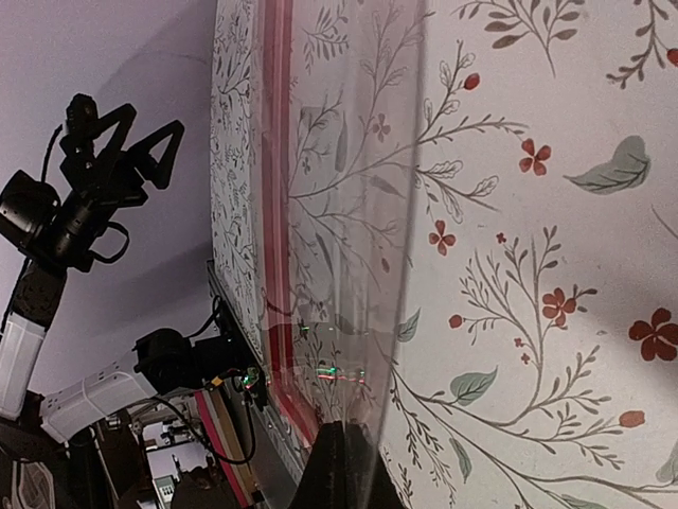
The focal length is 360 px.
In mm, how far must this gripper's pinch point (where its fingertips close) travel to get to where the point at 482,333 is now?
72

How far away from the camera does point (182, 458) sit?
3.114 meters

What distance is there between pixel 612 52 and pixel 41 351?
85.9cm

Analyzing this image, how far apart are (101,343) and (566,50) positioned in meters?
0.800

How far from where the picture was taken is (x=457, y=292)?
0.472 feet

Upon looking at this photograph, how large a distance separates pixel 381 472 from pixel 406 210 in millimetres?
120

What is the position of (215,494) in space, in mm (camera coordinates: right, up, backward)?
(-968, -1862, -2237)

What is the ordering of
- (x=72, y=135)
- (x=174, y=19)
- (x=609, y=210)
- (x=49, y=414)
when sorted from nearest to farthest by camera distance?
(x=609, y=210) → (x=72, y=135) → (x=49, y=414) → (x=174, y=19)

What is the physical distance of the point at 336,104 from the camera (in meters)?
0.199

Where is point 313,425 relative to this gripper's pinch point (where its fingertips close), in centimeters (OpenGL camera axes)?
(-2.7, -10.2, -20.5)

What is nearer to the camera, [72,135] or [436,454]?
[436,454]

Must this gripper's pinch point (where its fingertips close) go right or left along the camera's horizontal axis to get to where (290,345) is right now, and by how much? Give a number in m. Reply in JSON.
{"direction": "left", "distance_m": 0.048}

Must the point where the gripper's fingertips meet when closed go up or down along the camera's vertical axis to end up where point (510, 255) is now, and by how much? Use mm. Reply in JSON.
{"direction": "up", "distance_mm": 51}

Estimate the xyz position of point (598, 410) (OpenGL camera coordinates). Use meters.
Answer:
(0.085, -0.052, -0.091)

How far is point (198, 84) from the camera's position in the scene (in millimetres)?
515

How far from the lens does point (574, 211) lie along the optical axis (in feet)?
0.311

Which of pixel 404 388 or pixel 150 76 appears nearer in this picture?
pixel 404 388

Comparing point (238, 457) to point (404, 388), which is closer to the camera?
point (404, 388)

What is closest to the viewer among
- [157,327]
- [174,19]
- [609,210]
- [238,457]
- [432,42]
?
[609,210]

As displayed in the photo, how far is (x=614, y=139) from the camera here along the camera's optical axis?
0.257 feet

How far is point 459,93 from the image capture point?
0.125 meters

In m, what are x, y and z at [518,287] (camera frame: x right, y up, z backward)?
(0.063, -0.013, -0.117)

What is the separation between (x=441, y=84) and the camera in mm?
131

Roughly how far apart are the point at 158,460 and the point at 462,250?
13.424ft

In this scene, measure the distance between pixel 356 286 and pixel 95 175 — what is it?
0.248 metres

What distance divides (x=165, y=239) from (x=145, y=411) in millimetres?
887

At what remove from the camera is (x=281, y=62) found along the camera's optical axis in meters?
0.252
